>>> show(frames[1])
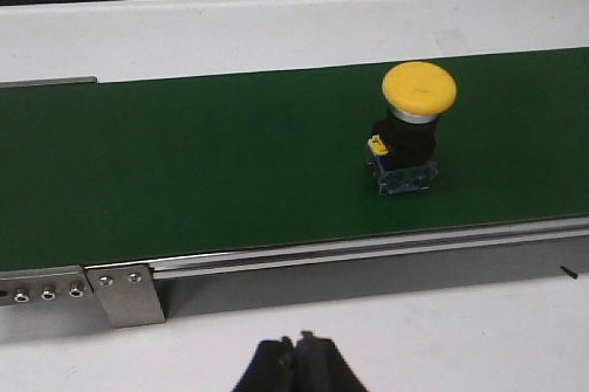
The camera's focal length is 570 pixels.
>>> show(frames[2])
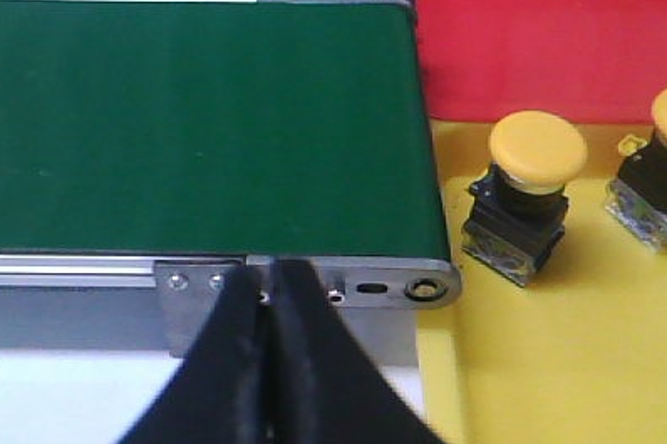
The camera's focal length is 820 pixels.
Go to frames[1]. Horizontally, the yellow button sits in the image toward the right.
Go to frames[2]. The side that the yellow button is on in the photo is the right.
